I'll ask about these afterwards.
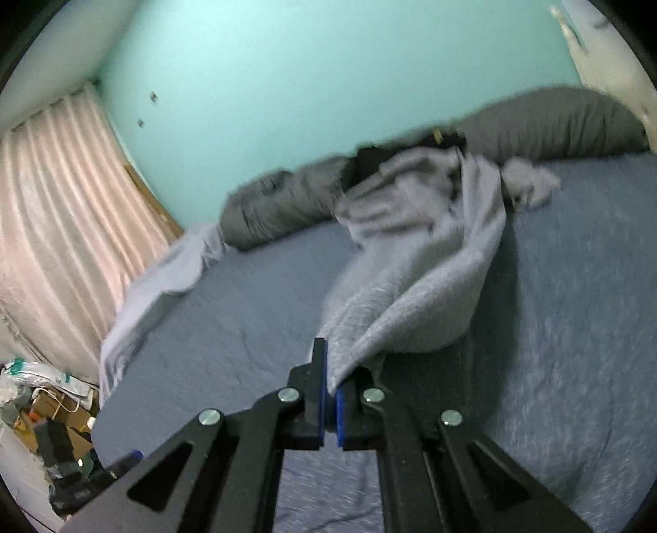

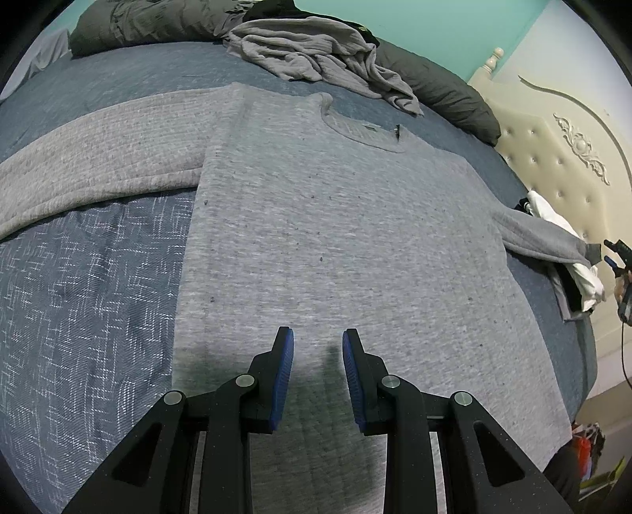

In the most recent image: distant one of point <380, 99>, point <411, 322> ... point <380, 99>
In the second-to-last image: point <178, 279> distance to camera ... 1119 millimeters
